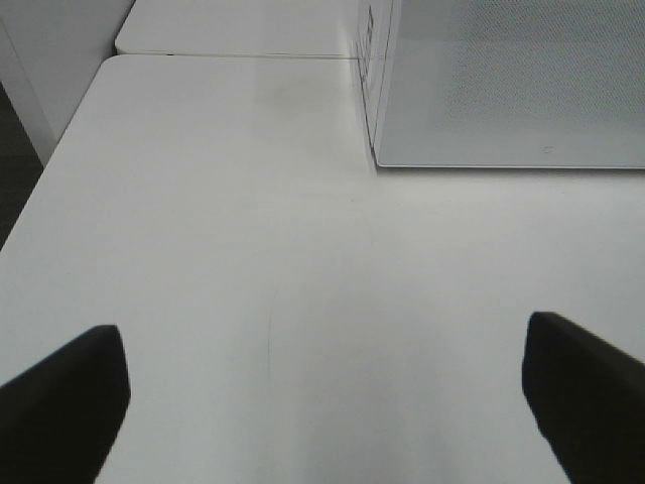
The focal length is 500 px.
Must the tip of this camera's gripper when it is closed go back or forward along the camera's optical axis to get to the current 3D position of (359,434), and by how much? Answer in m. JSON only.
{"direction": "forward", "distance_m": 0.235}

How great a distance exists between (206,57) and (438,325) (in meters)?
0.494

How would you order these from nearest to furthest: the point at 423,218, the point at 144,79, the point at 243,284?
the point at 243,284 < the point at 423,218 < the point at 144,79

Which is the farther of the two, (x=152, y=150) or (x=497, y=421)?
(x=152, y=150)

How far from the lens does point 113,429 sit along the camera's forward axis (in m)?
0.113

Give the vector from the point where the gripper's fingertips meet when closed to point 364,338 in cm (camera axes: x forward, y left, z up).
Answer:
(28.7, -3.6, -6.5)

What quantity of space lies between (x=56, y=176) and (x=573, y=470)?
0.549m

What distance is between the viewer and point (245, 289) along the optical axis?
17.20 inches

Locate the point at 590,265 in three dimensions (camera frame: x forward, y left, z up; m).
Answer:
(0.464, -0.249, -0.042)

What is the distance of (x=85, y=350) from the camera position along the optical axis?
10.3 centimetres

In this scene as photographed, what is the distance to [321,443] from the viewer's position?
1.150ft

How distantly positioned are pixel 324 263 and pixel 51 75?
1.214ft

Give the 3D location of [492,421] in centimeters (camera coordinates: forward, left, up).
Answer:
(36.4, -12.4, -14.6)

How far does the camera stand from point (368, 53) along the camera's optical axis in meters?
0.570

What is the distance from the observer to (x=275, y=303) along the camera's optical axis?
42.9 centimetres

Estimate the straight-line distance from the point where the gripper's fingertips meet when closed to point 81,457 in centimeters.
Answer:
5.4

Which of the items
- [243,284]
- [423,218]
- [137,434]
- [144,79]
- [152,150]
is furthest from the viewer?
[144,79]

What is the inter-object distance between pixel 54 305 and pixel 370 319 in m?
0.266

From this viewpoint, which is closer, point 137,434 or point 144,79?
point 137,434

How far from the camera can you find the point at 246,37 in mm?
740

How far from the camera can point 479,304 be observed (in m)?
0.433

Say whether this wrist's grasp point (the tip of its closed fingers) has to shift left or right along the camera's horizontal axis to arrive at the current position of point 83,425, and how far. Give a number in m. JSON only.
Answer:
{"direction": "left", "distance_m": 0.047}

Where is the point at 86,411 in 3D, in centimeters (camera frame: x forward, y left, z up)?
(10.2, 4.7, -3.9)

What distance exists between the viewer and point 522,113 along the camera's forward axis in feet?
1.593

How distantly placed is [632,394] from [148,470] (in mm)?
334

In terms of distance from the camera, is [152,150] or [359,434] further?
[152,150]

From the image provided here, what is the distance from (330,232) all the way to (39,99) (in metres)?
0.339
